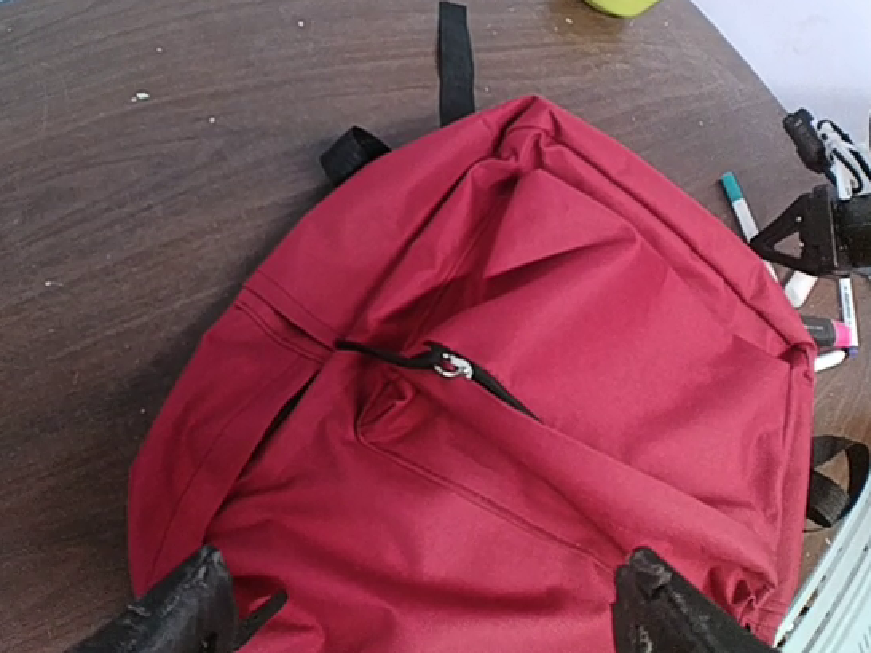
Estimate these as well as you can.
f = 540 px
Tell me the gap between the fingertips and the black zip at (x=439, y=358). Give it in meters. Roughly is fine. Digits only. 0.12
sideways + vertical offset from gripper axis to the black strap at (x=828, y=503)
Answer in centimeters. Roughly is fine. right 28, then down 15
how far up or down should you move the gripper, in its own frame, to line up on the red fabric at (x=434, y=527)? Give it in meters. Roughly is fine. down 0.08
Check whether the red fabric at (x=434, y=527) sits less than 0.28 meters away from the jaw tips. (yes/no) yes
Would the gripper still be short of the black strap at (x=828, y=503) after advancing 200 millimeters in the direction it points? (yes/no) no
